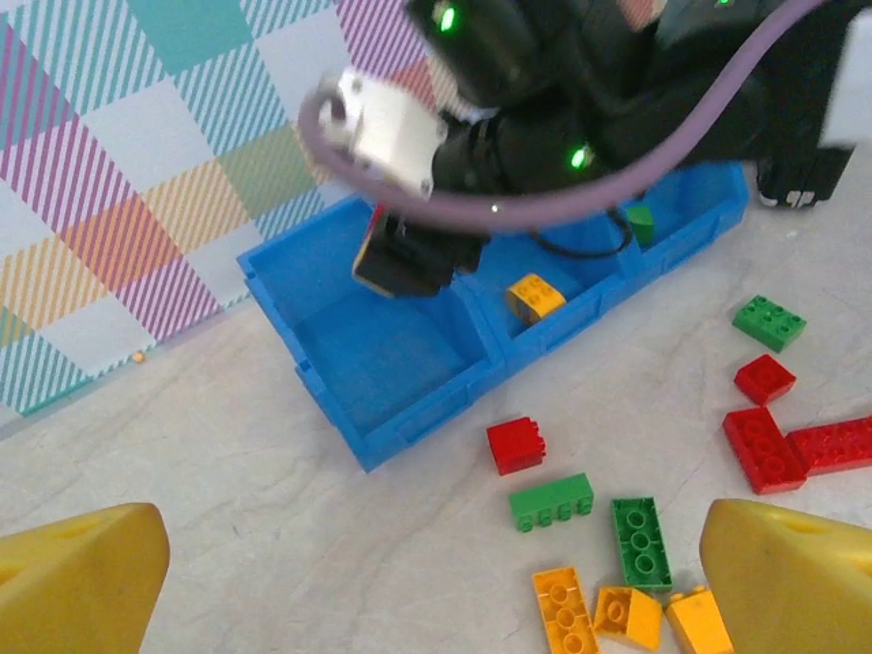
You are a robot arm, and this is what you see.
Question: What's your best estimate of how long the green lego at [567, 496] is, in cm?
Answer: around 6.3 cm

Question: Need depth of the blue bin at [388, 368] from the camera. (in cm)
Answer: around 55.0 cm

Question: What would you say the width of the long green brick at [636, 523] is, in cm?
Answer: around 3.1 cm

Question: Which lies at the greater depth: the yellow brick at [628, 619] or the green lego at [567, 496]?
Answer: the green lego

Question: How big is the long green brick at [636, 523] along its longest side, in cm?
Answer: around 6.5 cm

